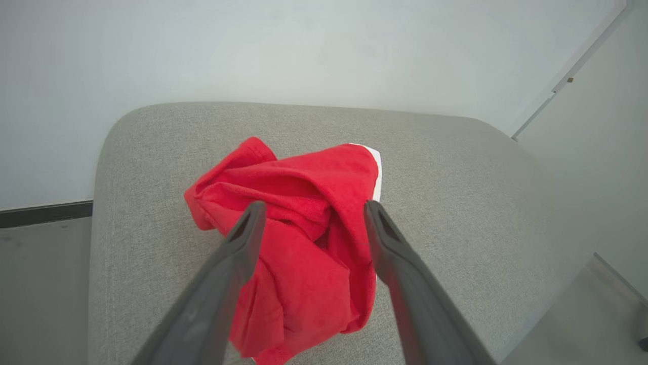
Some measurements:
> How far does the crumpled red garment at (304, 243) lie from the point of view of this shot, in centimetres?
13.4 cm.
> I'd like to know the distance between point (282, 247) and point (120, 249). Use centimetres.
18.6 cm.
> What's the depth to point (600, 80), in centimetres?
69.5 cm.
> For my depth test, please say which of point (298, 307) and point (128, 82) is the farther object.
Point (128, 82).
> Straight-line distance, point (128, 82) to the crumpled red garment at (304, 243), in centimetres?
46.9 cm.
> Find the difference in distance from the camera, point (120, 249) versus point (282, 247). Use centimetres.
9.1 cm.
